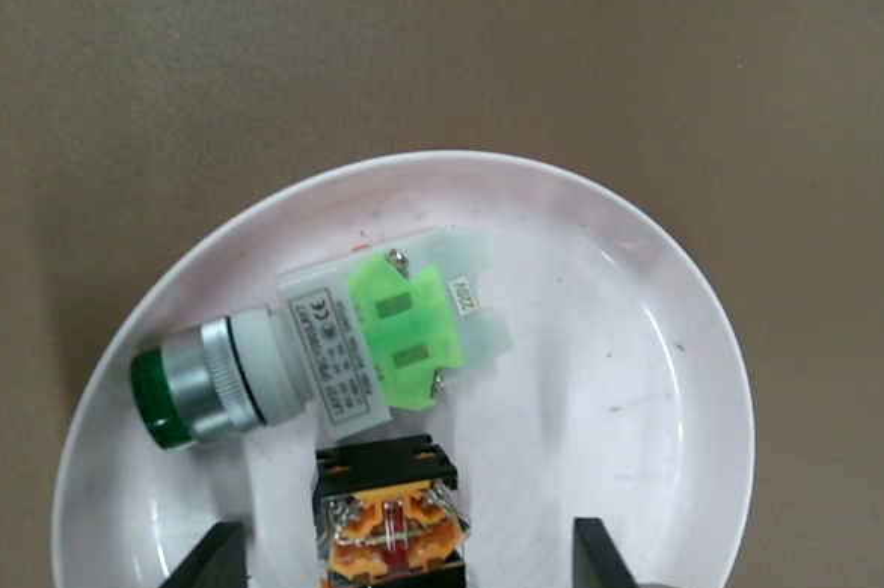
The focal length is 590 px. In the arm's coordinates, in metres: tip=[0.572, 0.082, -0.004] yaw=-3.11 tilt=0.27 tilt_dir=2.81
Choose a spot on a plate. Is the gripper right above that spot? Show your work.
Plate: pixel (614, 415)
Going straight down, the gripper lands at: (413, 536)
Offset right in the picture ≈ 0.065 m
Offset up in the picture ≈ 0.028 m
Picture right, in the arm's axes = (cos(yaw), sin(yaw)) = (cos(-3.11), sin(-3.11)) = (-1.000, -0.032)
Picture up, in the arm's axes = (-sin(yaw), cos(yaw)) = (0.032, -1.000)
Move = offset right × picture right + offset up × picture up = 0.065 × (-1.000, -0.032) + 0.028 × (0.032, -1.000) = (-0.064, -0.030) m
Target = tip + move = (0.572, 0.082) + (-0.064, -0.030) = (0.508, 0.052) m
Length of the move = √((-0.064)² + (-0.030)²) = 0.071 m
Lined up (within 0.02 m)? 0.071 ≥ 0.02, so no
